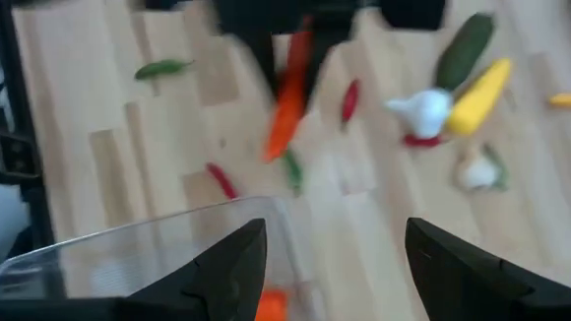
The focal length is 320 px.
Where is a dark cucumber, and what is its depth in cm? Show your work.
Location: (466, 48)
Edge pixels: (451, 42), (478, 59)
Apparent span = √((478 - 451)² + (59 - 42)²) = 32 px
Physical span ≈ 3.9 cm
Distance = focal length × physical span / apparent span = 320 × 3.9 / 32 = 39.0 cm
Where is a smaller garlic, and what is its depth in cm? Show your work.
Location: (424, 109)
Edge pixels: (417, 93), (429, 138)
Apparent span = √((429 - 417)² + (138 - 93)²) = 47 px
Physical span ≈ 5.3 cm
Distance = focal length × physical span / apparent span = 320 × 5.3 / 47 = 36.1 cm
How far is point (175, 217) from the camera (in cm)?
35.5
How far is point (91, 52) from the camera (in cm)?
36.9
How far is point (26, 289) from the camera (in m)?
0.317
